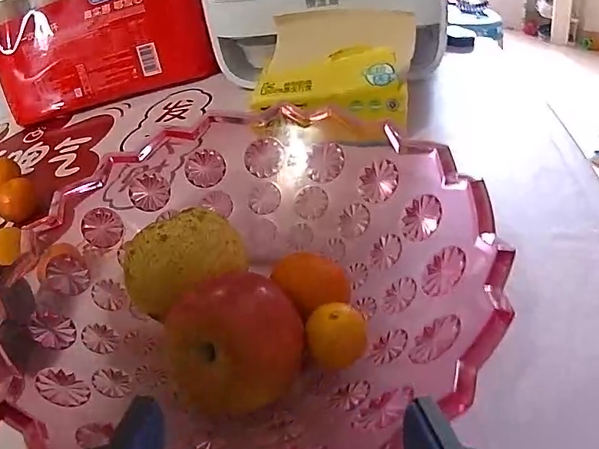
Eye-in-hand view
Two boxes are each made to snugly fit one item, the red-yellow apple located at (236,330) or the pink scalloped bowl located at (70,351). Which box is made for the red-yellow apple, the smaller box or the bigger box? the smaller box
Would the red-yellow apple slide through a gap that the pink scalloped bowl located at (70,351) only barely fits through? yes
